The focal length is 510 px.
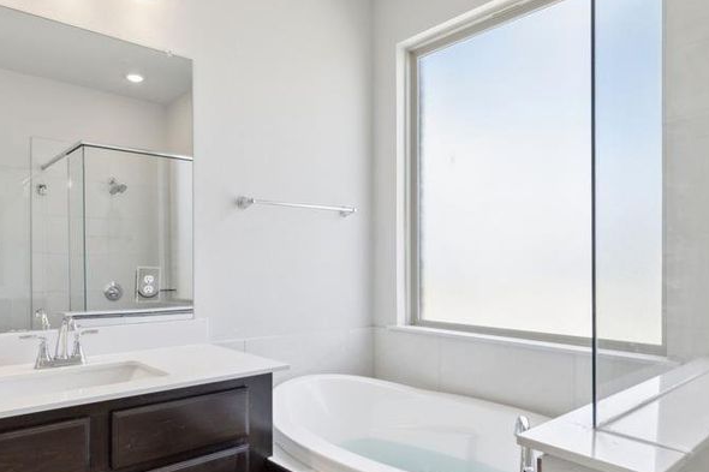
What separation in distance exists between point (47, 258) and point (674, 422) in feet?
5.94

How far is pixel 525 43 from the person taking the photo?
2392mm

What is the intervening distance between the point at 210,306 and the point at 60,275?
0.61 m

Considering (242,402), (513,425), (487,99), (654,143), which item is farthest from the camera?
(487,99)

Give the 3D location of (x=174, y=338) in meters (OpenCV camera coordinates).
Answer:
(-0.72, 0.41, 1.94)

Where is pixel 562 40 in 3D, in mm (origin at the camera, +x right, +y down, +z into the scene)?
(860, -817, 2264)

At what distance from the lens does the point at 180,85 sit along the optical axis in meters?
2.04

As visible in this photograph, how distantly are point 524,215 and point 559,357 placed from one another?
0.63 m

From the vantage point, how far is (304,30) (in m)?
2.53

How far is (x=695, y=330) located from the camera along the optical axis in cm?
135

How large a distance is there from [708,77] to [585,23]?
2.89 feet

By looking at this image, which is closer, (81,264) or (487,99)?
(81,264)

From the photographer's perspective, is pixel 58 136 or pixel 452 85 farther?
pixel 452 85

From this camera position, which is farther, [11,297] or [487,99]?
[487,99]

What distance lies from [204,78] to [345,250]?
1.10 m

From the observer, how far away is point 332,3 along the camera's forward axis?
8.77ft

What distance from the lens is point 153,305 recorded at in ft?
6.25

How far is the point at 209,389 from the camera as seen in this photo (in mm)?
1484

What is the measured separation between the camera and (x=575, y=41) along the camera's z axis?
2219mm

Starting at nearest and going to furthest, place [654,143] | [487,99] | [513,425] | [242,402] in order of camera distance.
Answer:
[654,143] → [242,402] → [513,425] → [487,99]

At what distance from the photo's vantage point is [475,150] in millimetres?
2543

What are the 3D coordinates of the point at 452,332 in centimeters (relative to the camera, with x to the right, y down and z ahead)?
(46, 47, 252)

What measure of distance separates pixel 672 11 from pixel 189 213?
64.9 inches
